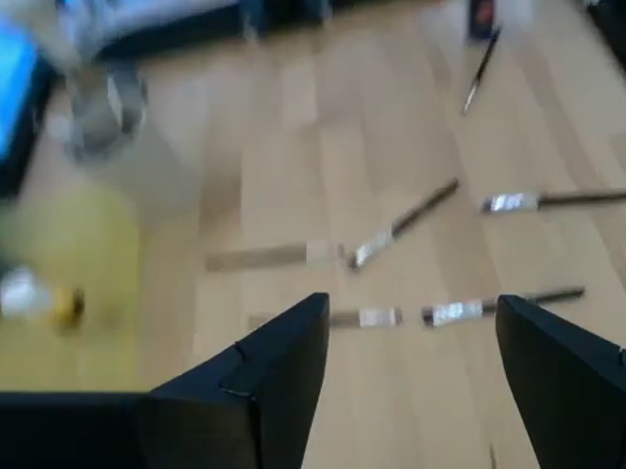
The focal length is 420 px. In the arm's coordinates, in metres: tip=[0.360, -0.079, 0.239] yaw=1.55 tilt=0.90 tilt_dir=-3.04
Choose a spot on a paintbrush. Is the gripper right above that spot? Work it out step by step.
Paintbrush: pixel (376, 245)
Where the gripper would land: (438, 428)
Offset right in the picture ~ -0.045 m
Offset up in the picture ~ 0.158 m
Picture right, in the arm's axes = (cos(yaw), sin(yaw)) = (cos(1.55), sin(1.55)) = (0.021, 1.000)
Picture up, in the arm's axes = (-sin(yaw), cos(yaw)) = (-1.000, 0.021)
Move = offset right * picture right + offset up * picture up = -0.045 * (0.021, 1.000) + 0.158 * (-1.000, 0.021) = (-0.159, -0.042) m
Goal = tip + move = (0.360, -0.079) + (-0.159, -0.042) = (0.201, -0.121) m
Distance to move = sqrt((-0.159)**2 + (-0.042)**2) = 0.164 m
Lined up (within 0.02 m)? 0.164 >= 0.02, so no
